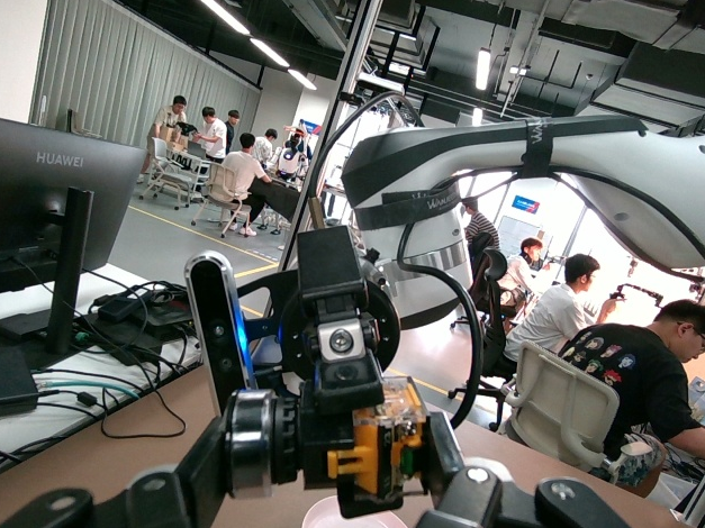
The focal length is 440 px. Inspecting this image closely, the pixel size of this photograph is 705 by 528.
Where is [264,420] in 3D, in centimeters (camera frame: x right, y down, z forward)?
(-2.8, 4.9, 13.7)

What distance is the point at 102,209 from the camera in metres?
0.986

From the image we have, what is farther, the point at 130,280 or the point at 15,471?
the point at 130,280

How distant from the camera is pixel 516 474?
3.249 ft

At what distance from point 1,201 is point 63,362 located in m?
0.317

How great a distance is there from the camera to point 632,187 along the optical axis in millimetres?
363

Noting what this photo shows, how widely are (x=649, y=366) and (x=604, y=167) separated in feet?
5.327

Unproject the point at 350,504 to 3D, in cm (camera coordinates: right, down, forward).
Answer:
(-0.1, 7.7, 13.8)

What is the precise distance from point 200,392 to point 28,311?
1.391 feet

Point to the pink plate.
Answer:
[332, 519]

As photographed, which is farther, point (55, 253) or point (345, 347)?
point (55, 253)

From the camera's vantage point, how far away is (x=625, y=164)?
14.31 inches

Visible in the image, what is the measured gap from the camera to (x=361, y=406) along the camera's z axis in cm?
14.0

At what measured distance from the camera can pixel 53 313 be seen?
2.764 ft

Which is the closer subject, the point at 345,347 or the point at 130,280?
the point at 345,347

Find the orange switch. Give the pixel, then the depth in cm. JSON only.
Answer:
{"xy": [382, 443], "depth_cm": 13.6}

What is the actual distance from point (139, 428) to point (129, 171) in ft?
1.982

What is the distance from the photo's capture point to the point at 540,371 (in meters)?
1.763

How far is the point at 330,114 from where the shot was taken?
1108mm
